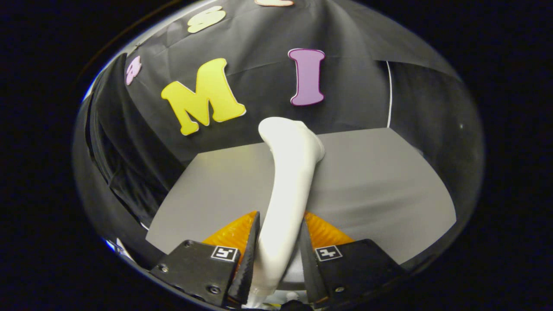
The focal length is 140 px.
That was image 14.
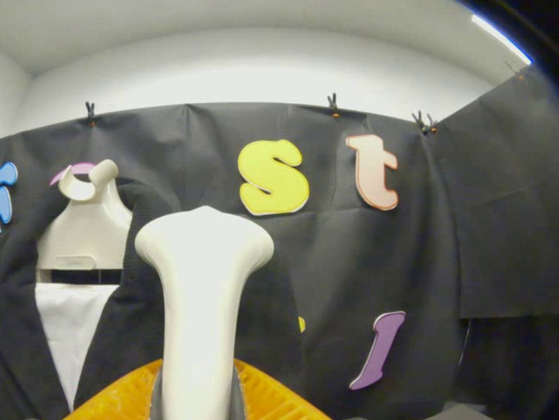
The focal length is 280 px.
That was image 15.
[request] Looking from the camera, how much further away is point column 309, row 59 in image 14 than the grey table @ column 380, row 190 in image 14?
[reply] ~29.3 centimeters
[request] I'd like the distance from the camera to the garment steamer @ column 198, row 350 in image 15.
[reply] ~9.7 centimeters
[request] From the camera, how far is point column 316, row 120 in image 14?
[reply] ~64.1 centimeters
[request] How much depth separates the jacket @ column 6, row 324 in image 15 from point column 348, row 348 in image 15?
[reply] ~54.6 centimeters
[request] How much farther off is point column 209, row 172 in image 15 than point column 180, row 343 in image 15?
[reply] ~65.5 centimeters
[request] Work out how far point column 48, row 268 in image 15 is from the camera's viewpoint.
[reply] ~19.6 centimeters
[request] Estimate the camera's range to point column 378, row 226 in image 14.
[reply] ~9.5 centimeters
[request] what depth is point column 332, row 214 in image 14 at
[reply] ~12.8 centimeters
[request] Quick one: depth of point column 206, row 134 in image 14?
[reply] ~59.0 centimeters
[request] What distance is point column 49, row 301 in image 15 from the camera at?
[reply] ~17.4 centimeters
